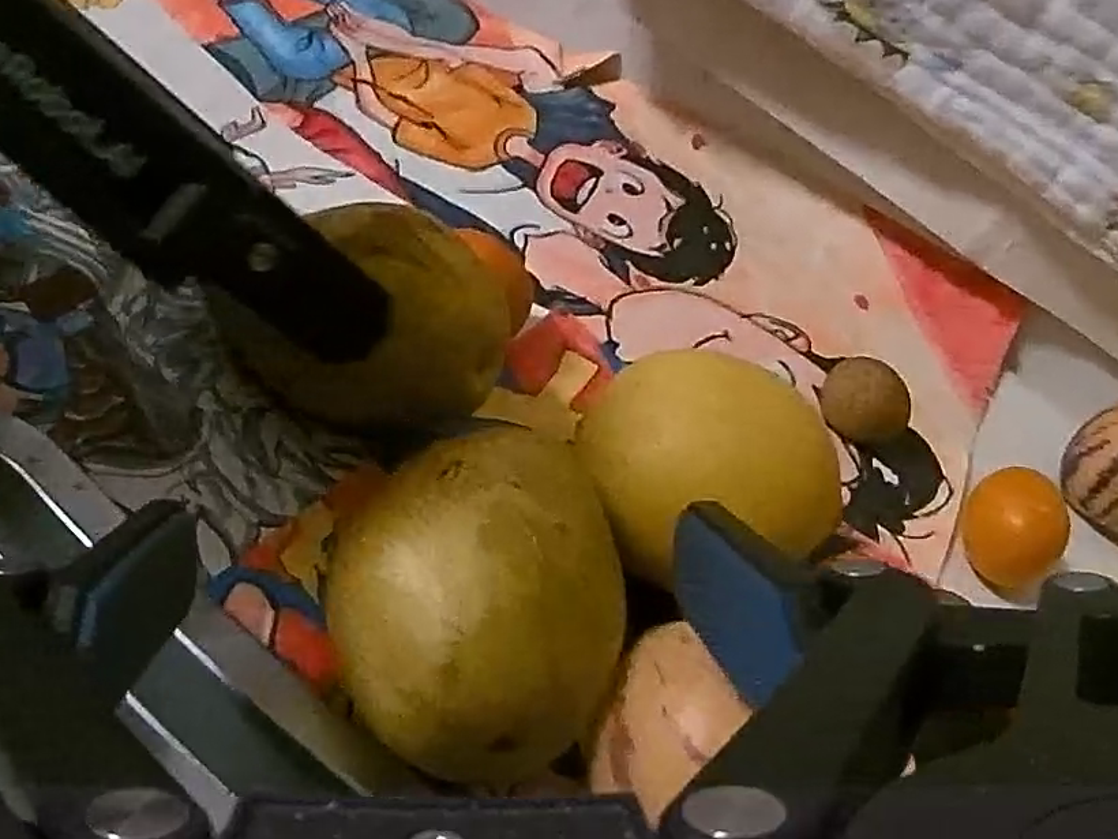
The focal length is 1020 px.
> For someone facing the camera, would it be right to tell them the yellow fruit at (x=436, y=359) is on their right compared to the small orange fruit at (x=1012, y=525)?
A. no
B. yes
B. yes
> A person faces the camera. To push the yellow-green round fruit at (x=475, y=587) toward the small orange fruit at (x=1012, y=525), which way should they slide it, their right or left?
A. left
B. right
A. left
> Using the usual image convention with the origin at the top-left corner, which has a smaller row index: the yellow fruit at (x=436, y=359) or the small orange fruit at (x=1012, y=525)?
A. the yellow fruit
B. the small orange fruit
A. the yellow fruit
